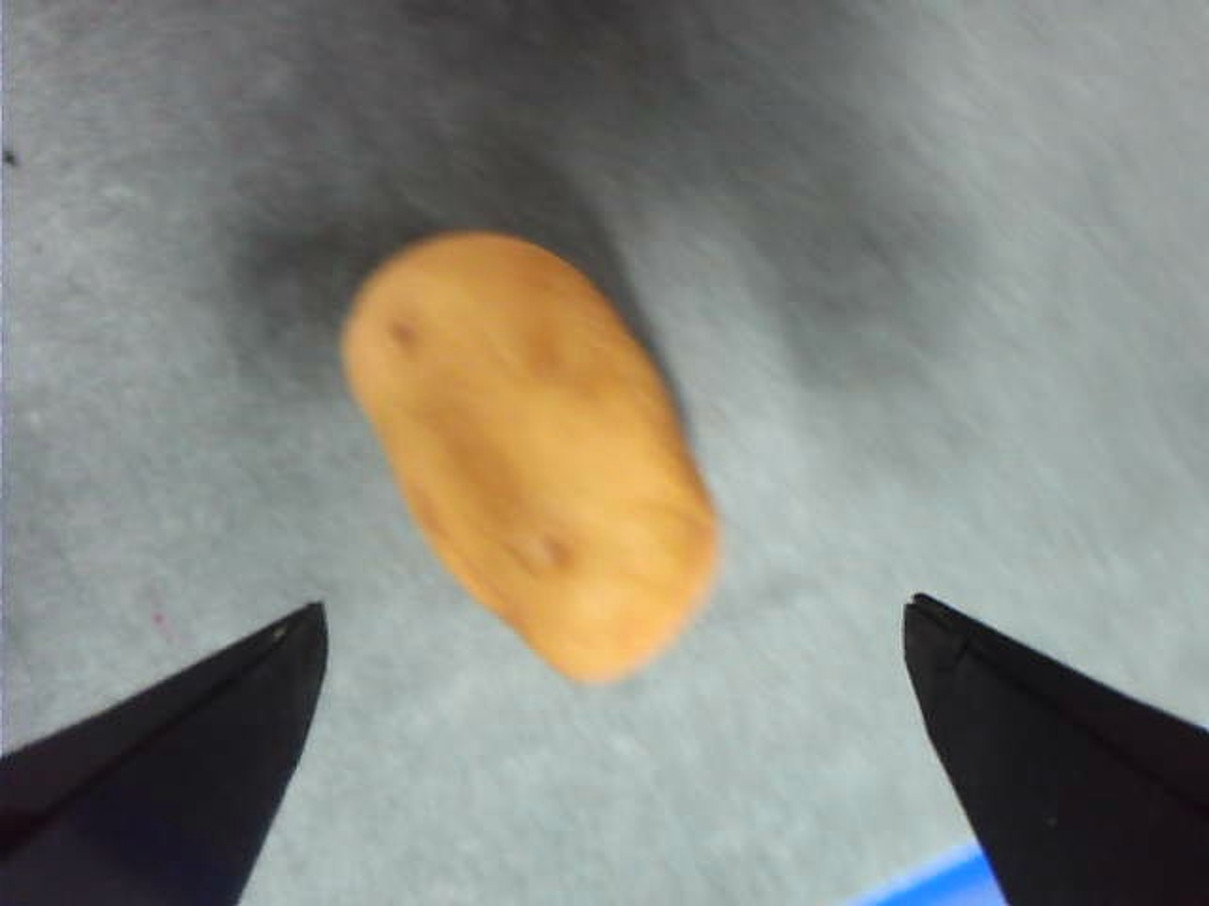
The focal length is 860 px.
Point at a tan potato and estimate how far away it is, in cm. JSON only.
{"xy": [522, 416], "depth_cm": 15.3}
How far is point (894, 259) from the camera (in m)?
0.203
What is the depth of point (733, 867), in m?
0.218
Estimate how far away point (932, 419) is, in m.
0.207
